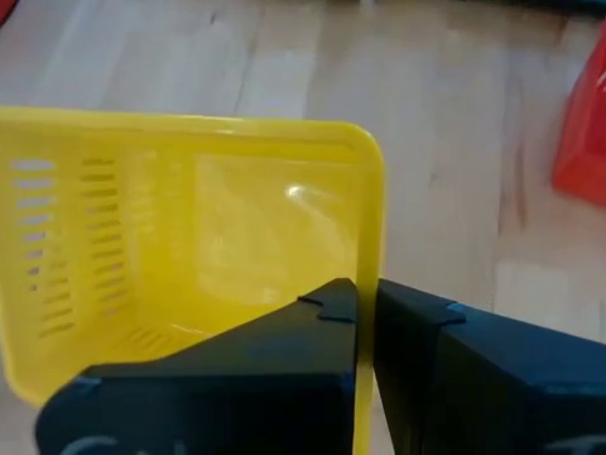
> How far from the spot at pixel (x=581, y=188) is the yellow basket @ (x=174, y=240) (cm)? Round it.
26
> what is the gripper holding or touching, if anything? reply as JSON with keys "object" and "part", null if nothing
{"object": "yellow basket", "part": "side wall at the rim"}
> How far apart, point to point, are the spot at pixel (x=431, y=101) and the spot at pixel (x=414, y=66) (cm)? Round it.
3
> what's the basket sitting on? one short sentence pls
The basket is on a light wooden surface.
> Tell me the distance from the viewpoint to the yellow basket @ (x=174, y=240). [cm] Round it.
19
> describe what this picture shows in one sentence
A wrist camera view of a black two-finger gripper at the rim of an empty-looking yellow plastic basket on a light wood surface, with a red object partly visible at the right edge.
